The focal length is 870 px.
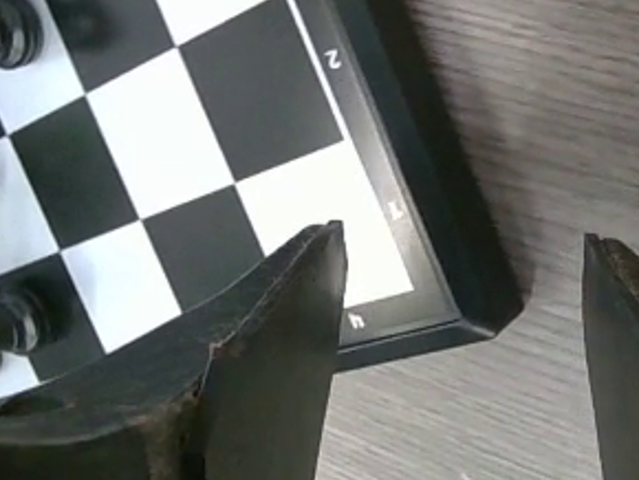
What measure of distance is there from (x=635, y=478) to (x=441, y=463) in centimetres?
11.1

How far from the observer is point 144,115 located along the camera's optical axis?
0.199 m

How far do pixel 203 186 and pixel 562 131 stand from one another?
80 millimetres

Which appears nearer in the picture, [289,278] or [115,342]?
[289,278]

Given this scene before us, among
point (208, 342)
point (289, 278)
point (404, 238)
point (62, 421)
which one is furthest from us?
point (404, 238)

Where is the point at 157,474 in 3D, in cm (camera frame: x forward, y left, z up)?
(7.0, 1.2, -1.7)

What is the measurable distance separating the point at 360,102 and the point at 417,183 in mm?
19

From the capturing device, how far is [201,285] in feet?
0.677

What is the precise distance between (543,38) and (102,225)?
0.383ft

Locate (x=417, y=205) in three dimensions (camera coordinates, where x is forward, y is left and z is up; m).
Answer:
(0.166, -0.019, 0.007)

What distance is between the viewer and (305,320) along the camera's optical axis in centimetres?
12.3

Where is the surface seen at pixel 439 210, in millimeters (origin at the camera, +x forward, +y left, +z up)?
(165, -23, 6)

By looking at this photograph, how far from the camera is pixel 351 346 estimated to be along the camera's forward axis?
18.7 centimetres

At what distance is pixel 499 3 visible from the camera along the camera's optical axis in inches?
6.27

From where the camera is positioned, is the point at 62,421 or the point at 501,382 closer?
the point at 62,421

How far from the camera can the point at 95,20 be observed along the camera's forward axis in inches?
7.78

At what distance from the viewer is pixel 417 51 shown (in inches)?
6.63

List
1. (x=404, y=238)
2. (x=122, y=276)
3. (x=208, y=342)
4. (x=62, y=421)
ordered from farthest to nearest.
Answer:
(x=122, y=276) → (x=404, y=238) → (x=208, y=342) → (x=62, y=421)

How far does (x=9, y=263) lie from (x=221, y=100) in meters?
0.091

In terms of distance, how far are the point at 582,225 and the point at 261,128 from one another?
0.068m

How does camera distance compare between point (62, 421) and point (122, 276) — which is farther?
point (122, 276)

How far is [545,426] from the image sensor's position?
0.186m

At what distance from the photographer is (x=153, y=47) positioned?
0.191 metres
